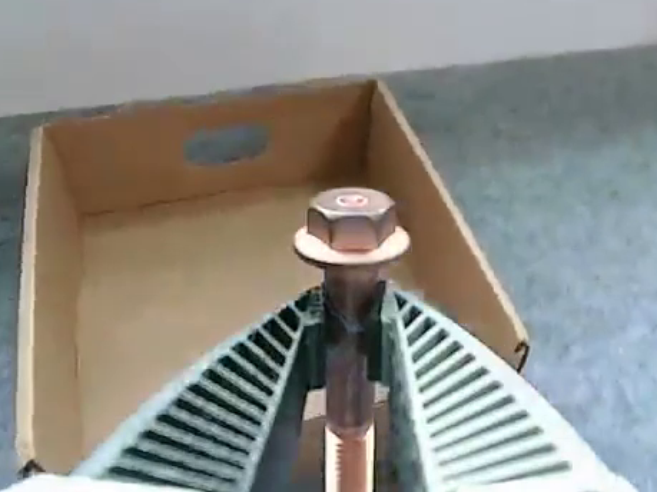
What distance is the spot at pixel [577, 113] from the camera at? 46.0 centimeters
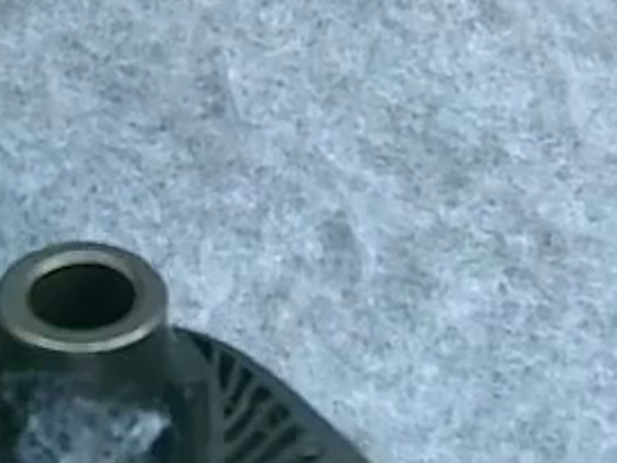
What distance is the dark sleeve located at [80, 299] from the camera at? 11.3 centimeters
